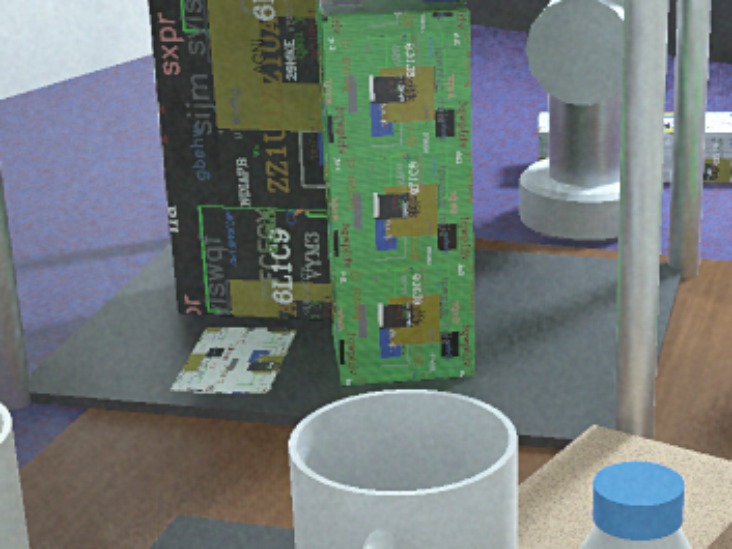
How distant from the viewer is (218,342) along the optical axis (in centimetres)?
98.0

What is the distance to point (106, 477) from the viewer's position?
0.85 meters

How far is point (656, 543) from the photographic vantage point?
0.53 metres

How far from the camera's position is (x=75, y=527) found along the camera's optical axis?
0.81 m

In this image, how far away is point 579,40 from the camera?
1.09 metres

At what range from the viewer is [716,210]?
118.4 centimetres

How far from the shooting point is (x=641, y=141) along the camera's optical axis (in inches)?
30.42

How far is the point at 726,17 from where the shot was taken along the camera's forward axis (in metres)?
1.54

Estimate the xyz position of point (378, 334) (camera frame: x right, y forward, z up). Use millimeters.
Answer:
(7, 911, -33)

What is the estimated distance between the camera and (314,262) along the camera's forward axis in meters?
0.99
